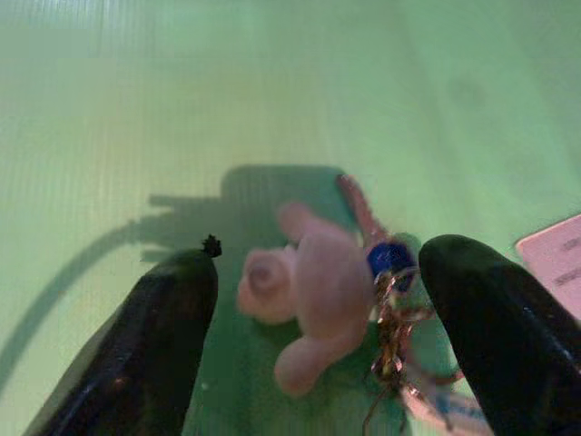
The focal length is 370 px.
<question>Which object lies further away from the lens, the keys at (x=390, y=342) or point (x=119, y=109)?</question>
<answer>point (x=119, y=109)</answer>
<question>Estimate the true distance between point (x=521, y=345) and point (x=415, y=251).</question>
<answer>6.7 centimetres</answer>
<question>Depth reading at point (x=44, y=152)?</question>
<answer>13.5 centimetres</answer>
